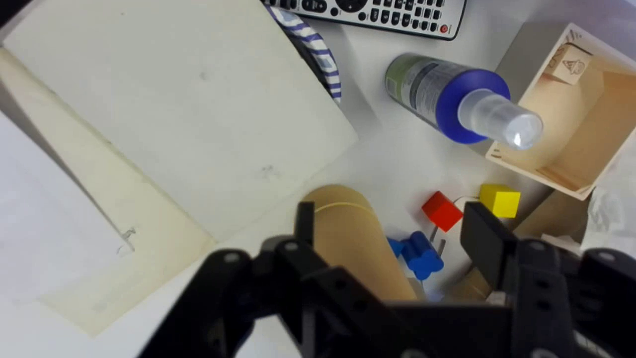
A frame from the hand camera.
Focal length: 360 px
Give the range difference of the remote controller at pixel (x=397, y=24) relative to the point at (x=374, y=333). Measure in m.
Around 0.253 m deeper.
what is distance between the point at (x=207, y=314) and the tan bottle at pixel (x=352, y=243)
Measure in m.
Close to 0.213 m.
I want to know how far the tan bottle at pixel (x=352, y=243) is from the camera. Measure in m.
The depth is 0.295 m.
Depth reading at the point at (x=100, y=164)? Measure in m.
Maybe 0.330 m.
